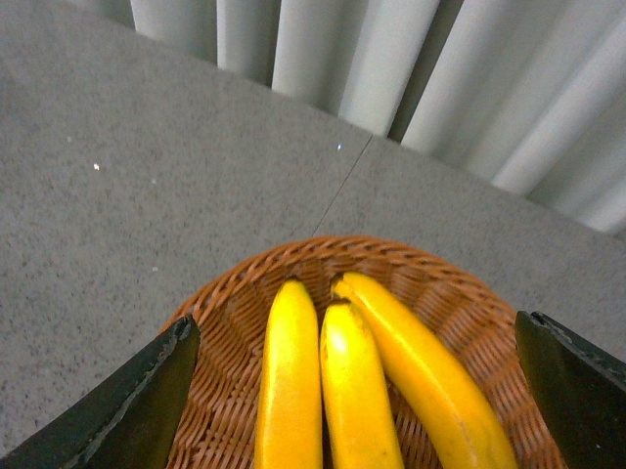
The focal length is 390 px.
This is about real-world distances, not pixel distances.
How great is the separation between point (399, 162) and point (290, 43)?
0.598ft

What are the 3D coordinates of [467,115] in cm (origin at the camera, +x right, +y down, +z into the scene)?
(17.1, -13.7, 43.1)

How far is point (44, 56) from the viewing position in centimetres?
44.7

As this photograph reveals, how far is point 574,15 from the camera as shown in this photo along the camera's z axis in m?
0.333

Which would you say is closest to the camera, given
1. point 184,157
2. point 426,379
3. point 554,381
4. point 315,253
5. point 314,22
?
point 554,381

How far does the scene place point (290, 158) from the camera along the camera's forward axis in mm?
412

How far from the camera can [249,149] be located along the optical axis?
0.411 m

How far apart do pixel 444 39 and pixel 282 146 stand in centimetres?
19.4

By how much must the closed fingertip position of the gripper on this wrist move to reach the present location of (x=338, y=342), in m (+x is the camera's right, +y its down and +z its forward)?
(0.007, 0.037, 0.125)

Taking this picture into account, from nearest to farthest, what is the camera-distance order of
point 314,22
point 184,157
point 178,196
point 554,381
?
point 554,381 → point 178,196 → point 184,157 → point 314,22

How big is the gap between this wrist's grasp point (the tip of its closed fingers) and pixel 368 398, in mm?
124

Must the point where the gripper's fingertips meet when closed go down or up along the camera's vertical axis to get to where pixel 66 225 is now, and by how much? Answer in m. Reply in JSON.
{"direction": "up", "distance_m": 0.034}

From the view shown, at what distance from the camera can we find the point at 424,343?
0.252 m

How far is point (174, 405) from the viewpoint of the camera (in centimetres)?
8.6

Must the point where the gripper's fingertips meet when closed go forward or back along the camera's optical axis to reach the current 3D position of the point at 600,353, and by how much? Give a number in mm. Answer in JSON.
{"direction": "back", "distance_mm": 19}

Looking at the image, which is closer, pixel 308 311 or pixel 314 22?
pixel 308 311

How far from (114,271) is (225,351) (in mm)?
120

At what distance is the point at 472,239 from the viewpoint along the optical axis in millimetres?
384

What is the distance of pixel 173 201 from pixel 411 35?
0.913ft

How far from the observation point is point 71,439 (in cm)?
6.1

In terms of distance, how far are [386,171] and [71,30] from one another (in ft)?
1.413

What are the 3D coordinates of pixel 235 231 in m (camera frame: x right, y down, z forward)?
(-0.069, -0.007, 0.343)

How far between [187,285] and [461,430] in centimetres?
21.4

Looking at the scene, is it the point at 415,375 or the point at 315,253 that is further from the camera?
the point at 315,253

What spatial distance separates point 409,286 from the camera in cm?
28.4

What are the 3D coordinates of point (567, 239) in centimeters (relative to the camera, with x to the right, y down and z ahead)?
(27.1, 0.1, 41.1)

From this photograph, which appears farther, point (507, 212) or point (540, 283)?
point (507, 212)
